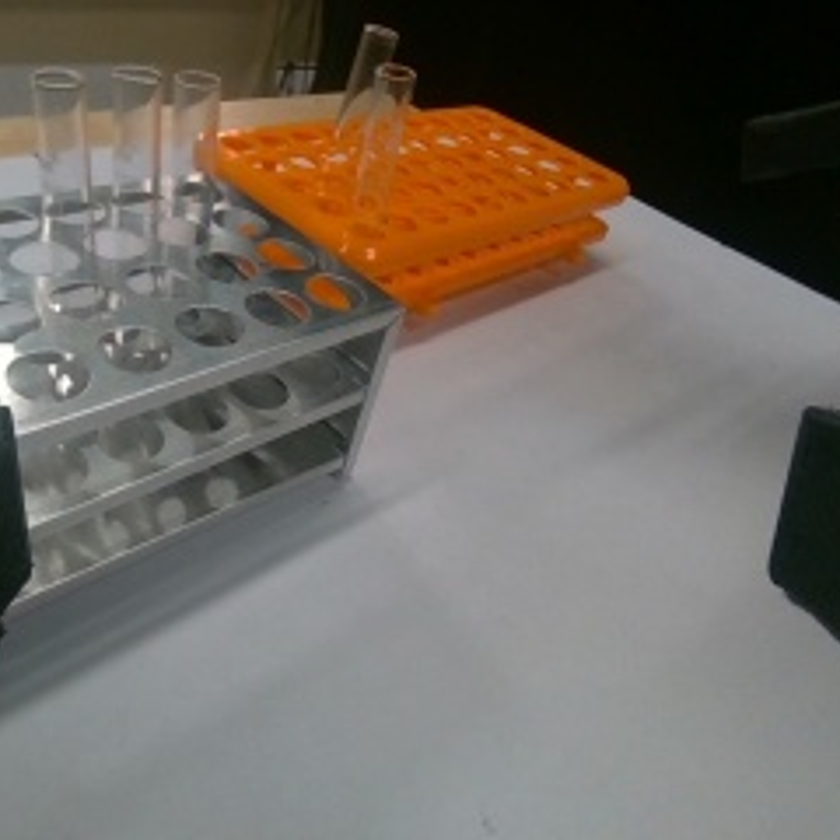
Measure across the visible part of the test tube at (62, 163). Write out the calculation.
Actual size ≈ 4.3 cm
Endpoints: (57, 67), (66, 217)
Apparent size = √((66 − 57)² + (217 − 67)²) = 150 px
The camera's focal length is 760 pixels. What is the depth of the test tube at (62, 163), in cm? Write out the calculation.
Depth = focal length × actual size ÷ apparent size = 760 × 4.3 ÷ 150 = 21.8 cm
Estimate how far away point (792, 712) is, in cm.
24.0
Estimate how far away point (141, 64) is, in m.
1.662
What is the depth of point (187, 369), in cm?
18.9
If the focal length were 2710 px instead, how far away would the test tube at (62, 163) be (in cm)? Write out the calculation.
Depth = focal length × actual size ÷ apparent size = 2710 × 4.3 ÷ 150 = 77.7 cm
